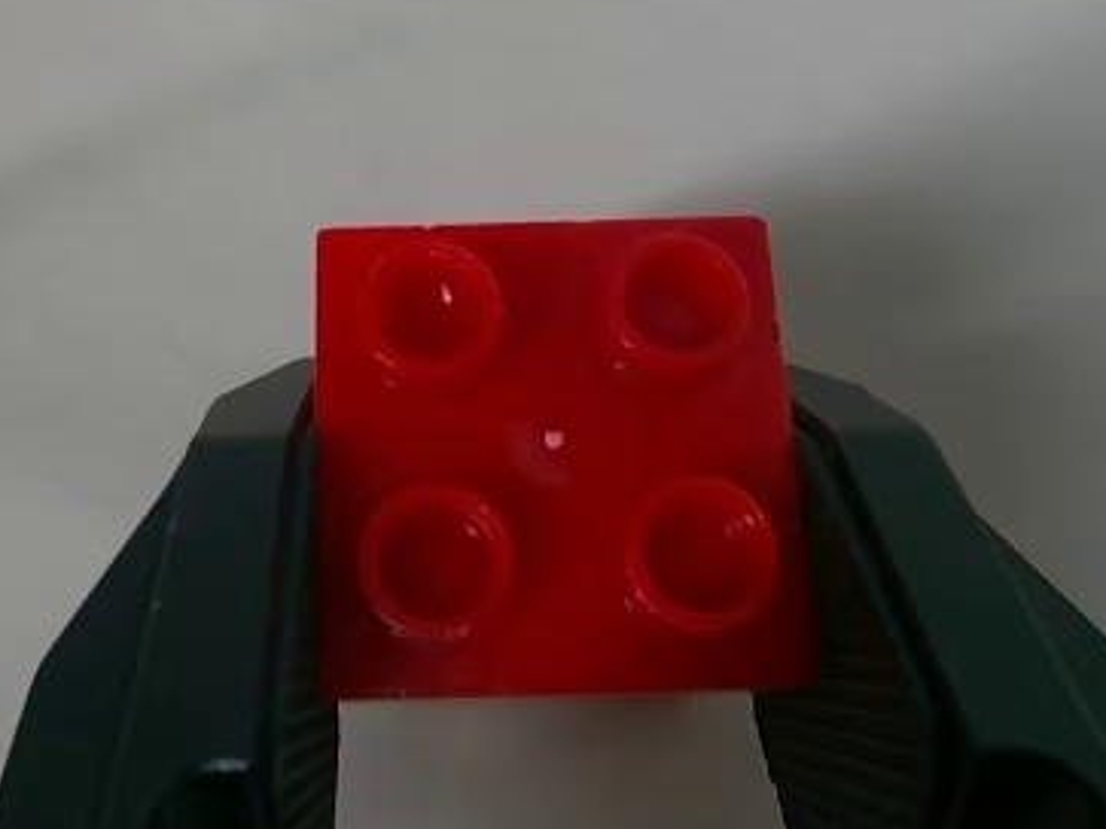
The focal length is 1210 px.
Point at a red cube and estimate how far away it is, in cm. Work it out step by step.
Pixel: (562, 507)
Endpoints: (322, 465), (794, 451)
Size in pixels = √((794 − 322)² + (465 − 451)²) = 472 px
Physical size ≈ 3.0 cm
Distance = focal length × physical size ÷ size in pixels = 1210 × 3.0 ÷ 472 = 7.7 cm
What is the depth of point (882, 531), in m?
0.069
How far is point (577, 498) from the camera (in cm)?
7.5
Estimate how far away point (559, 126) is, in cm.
11.9
